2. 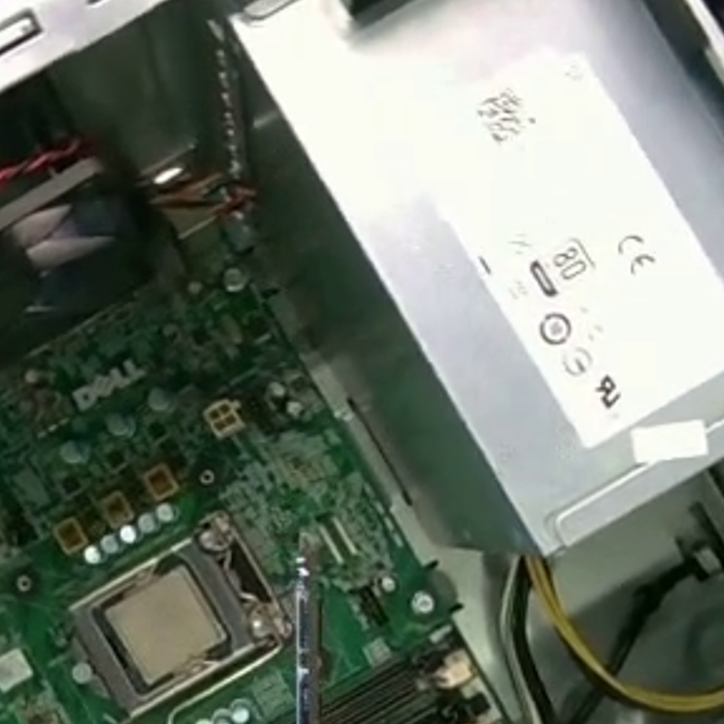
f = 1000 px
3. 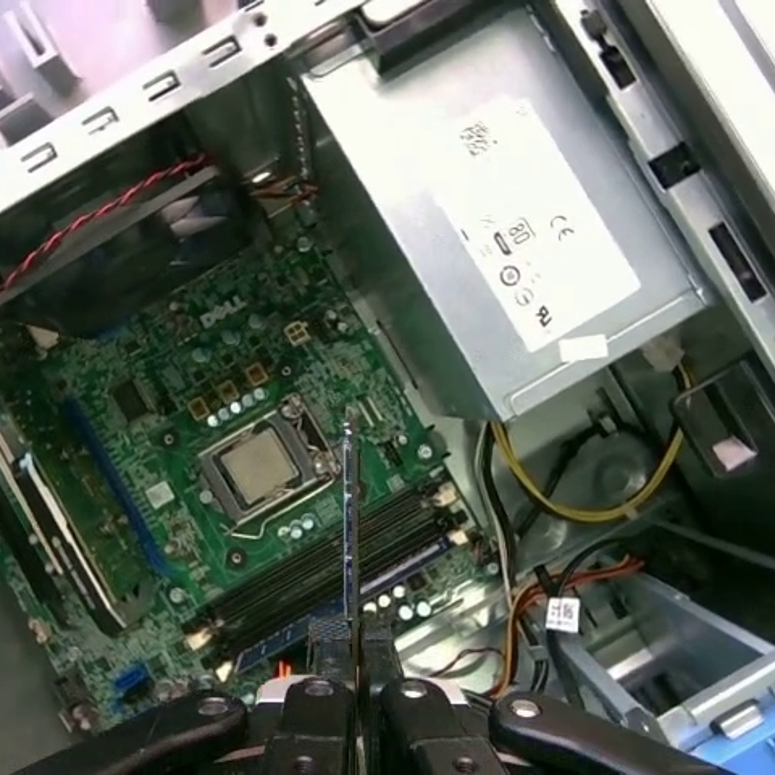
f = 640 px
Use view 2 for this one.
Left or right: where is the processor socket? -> left
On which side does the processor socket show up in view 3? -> left
